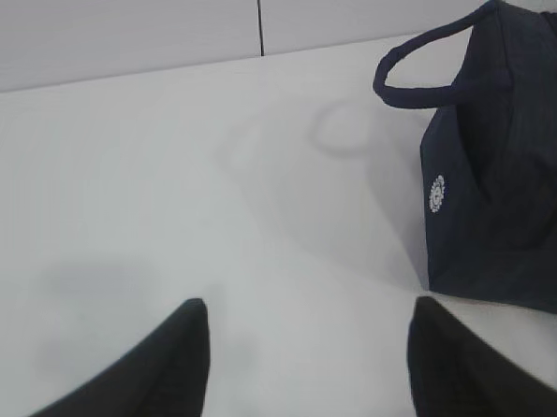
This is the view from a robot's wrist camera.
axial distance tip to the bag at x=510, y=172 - 0.152 m.
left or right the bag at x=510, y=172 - Right.
